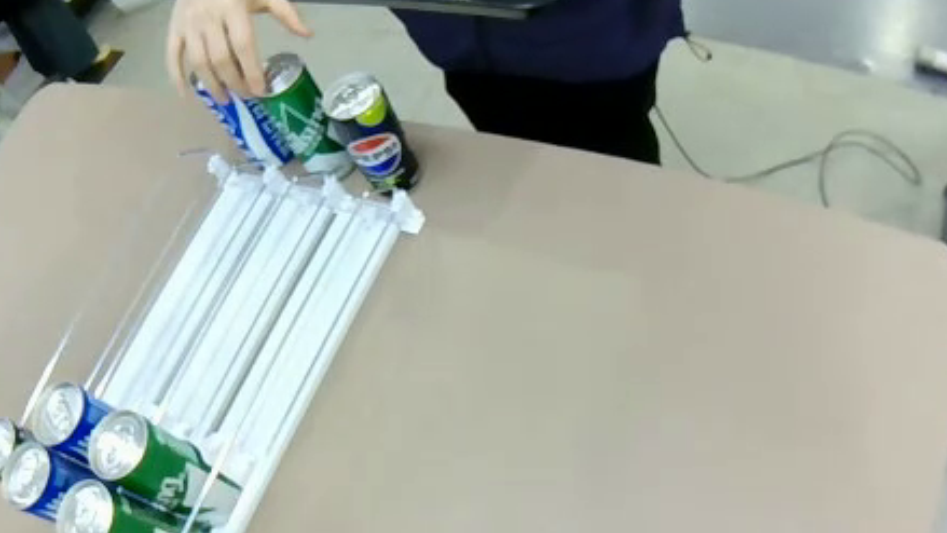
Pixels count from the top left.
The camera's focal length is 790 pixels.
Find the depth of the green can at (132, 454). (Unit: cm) ~50.7 cm
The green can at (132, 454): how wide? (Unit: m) ~0.050 m
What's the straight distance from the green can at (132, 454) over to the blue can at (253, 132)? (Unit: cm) ~36.1 cm
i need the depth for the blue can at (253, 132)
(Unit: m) ~0.726 m
